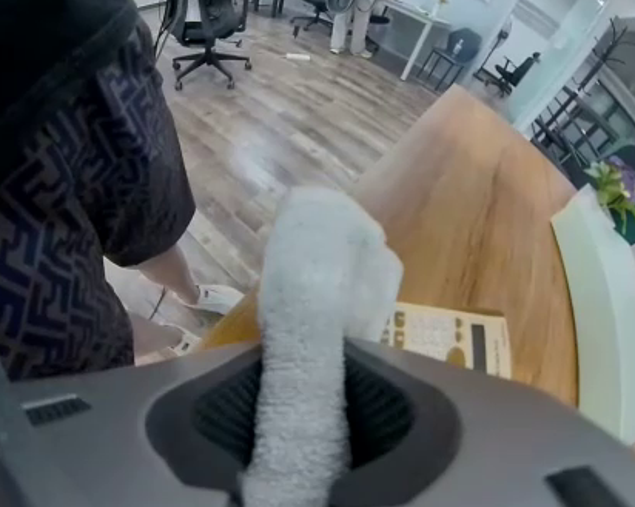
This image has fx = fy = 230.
**Between the point at x=221, y=125 and the point at x=204, y=93, what's the distance? Give it in metres.**
Approx. 0.42 metres.

**What's the z-distance of the point at x=144, y=255 from the camera? Give it in metres.**
Approx. 0.29 metres.

**Report the depth value at the point at x=251, y=156. Give it in metres.**
Approx. 1.19 metres.

**1.1 metres: is the point at x=443, y=39 farther than that from the camera? Yes or no?**
Yes.

**What's the range from the camera to the point at x=446, y=329? Give it in metres.**
Approx. 0.15 metres.

**Could you estimate how far the point at x=204, y=93 is from the camera? Give it in metres.**
Approx. 1.32 metres.

**Where along the depth axis is the point at x=221, y=125, counting from the camera? Give it in metres.**
Approx. 1.23 metres.

**Please tell me the depth of the point at x=228, y=116 as seen from the camera. Give it in metres.**
Approx. 1.28 metres.

